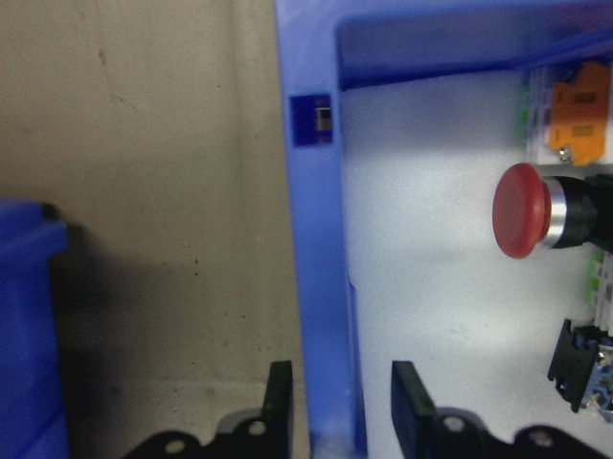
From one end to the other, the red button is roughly 5cm.
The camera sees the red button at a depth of 20cm.
